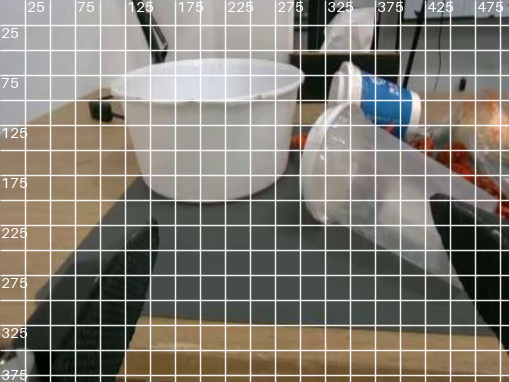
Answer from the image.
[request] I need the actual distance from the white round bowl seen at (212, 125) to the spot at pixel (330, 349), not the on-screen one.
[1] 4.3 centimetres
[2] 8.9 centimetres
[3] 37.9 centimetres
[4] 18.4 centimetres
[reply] 4
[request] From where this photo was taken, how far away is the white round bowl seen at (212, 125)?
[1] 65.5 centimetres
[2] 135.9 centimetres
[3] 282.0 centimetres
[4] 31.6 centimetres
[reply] 4
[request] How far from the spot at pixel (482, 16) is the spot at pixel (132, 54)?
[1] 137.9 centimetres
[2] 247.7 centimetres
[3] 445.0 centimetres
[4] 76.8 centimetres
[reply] 2
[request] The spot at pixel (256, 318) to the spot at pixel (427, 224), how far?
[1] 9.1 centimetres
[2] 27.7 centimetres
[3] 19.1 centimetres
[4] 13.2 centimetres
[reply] 4
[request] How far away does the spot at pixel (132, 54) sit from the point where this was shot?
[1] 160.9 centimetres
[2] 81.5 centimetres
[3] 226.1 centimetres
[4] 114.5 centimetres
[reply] 2
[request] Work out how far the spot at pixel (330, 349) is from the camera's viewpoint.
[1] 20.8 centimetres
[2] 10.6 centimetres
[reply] 1
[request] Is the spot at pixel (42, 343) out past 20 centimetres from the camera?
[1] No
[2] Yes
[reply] 1
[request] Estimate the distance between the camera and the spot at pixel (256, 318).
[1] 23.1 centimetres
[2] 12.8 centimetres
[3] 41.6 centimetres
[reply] 1
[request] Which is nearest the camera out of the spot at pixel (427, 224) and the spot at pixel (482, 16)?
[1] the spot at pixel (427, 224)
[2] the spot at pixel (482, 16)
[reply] 1
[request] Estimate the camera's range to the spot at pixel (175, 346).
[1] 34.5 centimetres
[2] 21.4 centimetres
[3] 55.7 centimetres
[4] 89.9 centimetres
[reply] 2
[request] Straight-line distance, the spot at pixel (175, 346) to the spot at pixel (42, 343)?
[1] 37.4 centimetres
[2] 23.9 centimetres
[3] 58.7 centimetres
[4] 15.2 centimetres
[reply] 4
